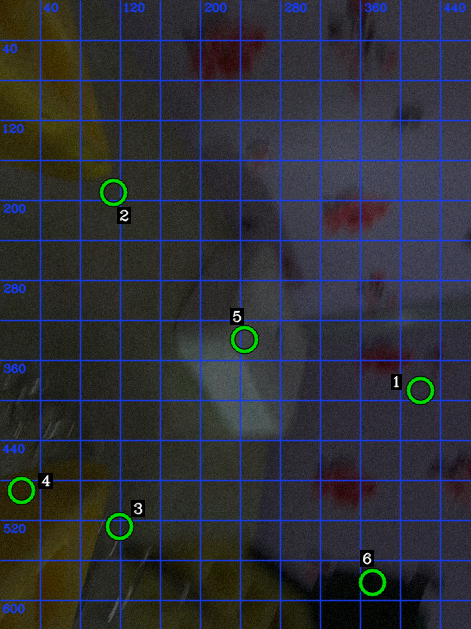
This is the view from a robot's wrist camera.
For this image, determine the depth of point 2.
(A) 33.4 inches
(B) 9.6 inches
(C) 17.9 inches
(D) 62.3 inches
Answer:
C
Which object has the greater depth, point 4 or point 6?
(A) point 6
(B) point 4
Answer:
A
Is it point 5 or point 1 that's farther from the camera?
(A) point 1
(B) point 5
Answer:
A
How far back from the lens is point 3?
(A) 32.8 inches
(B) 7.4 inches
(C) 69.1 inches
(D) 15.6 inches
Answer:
D
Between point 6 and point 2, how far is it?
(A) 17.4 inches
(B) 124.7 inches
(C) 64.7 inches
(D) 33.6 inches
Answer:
A
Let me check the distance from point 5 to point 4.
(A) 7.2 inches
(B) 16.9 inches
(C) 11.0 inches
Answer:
B
